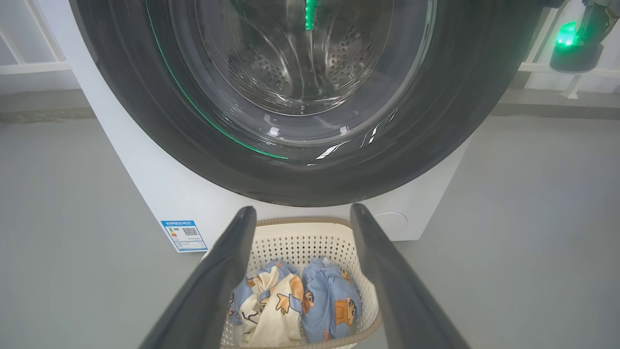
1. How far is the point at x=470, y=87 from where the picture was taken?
Around 0.301 meters.
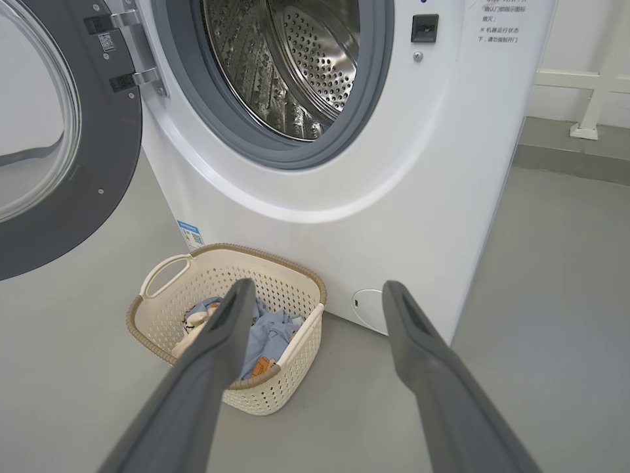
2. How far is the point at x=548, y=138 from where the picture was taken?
Around 0.928 meters.
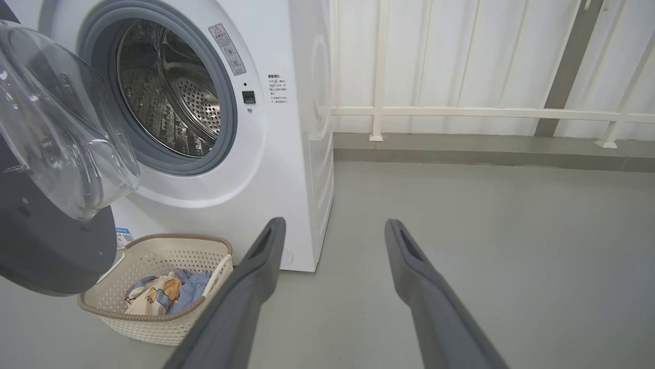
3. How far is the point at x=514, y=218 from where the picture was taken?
Around 0.821 meters.
